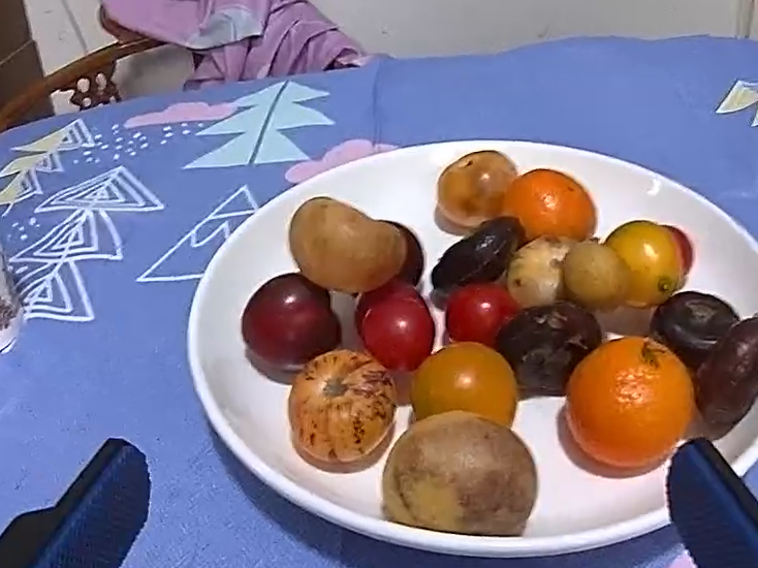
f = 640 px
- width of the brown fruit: 1.7 inches
